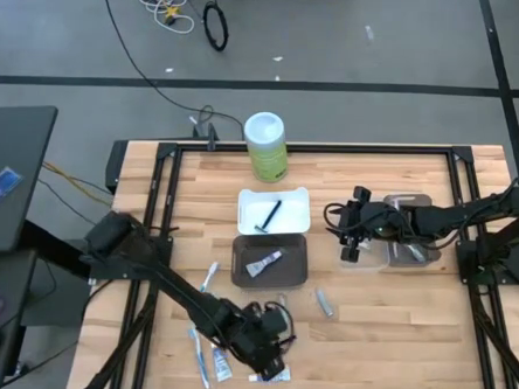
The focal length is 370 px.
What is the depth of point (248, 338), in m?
0.724
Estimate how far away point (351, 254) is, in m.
0.871
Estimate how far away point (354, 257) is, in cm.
88.3
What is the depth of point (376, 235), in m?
0.844
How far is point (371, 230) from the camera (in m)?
0.847
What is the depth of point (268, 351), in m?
0.725
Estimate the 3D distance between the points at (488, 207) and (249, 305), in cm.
56.9
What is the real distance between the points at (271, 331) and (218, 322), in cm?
14.1
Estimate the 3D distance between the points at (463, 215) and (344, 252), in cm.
27.7
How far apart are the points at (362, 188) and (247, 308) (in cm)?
40.0
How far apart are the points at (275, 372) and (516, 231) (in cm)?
59.6
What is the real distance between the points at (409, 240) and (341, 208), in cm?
20.4
